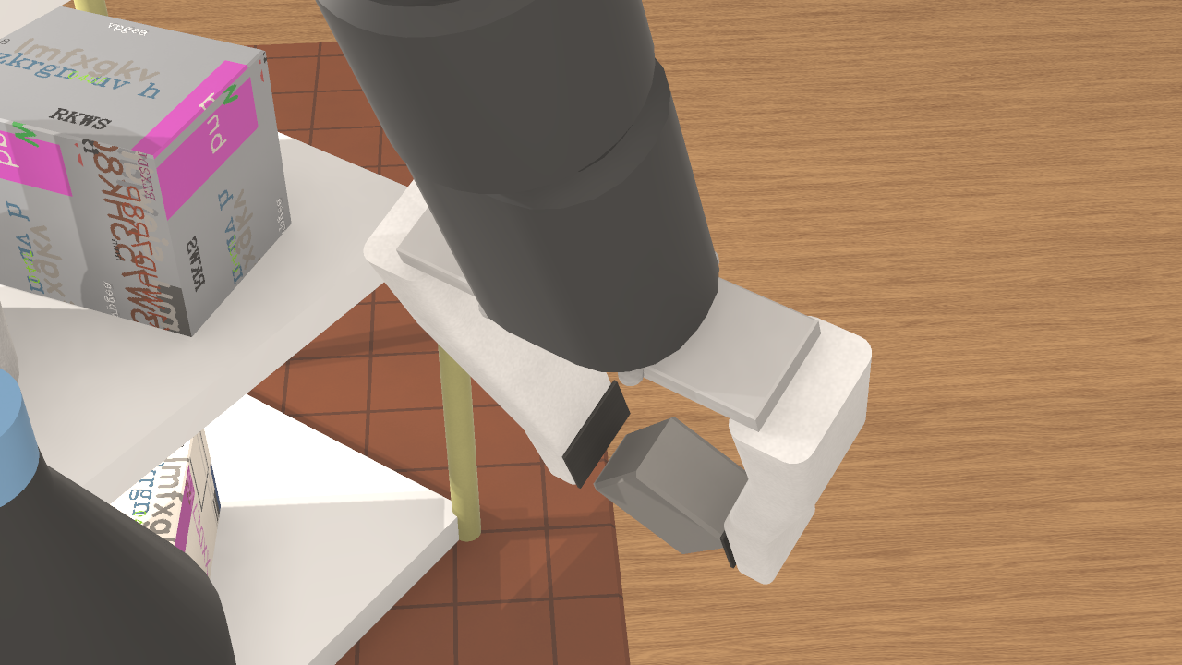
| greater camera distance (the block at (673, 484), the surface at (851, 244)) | the surface at (851, 244) |
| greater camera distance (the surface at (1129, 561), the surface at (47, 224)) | the surface at (1129, 561) |
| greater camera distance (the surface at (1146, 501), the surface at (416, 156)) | the surface at (1146, 501) |
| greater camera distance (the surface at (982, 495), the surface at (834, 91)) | the surface at (834, 91) |
